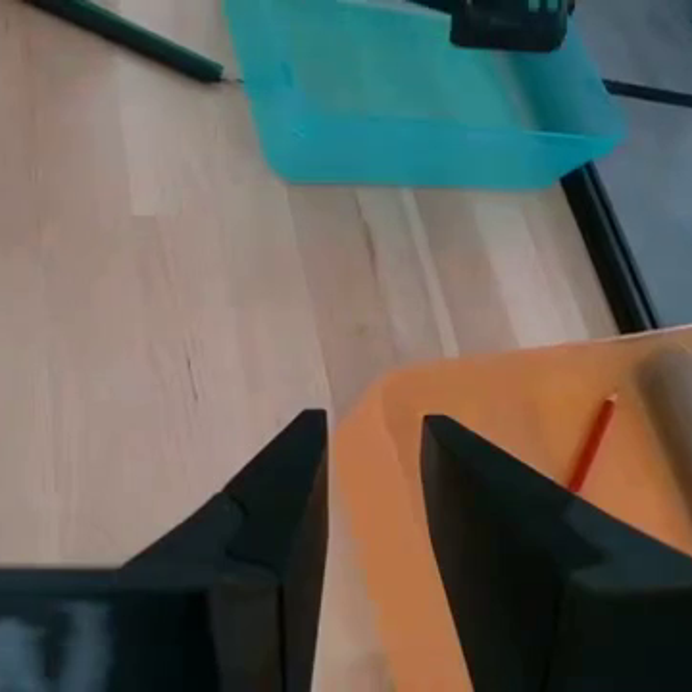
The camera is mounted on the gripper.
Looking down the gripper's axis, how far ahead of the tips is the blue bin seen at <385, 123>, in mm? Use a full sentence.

The forward offset of the blue bin seen at <385, 123> from the gripper's fingertips along the approach axis is 277 mm.

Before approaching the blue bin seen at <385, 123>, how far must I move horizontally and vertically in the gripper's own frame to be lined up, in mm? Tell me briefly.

The gripper should go 32 mm right and 48 mm up.

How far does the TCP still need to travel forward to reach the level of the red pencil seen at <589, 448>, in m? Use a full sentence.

In the gripper's forward direction, the gap from the tips to the red pencil seen at <589, 448> measures 0.248 m.

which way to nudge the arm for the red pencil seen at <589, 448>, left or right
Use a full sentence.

With the gripper as reference, the red pencil seen at <589, 448> sits to the right.

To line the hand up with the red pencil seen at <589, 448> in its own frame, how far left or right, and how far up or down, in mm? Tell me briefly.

Move 165 mm right and 144 mm down.

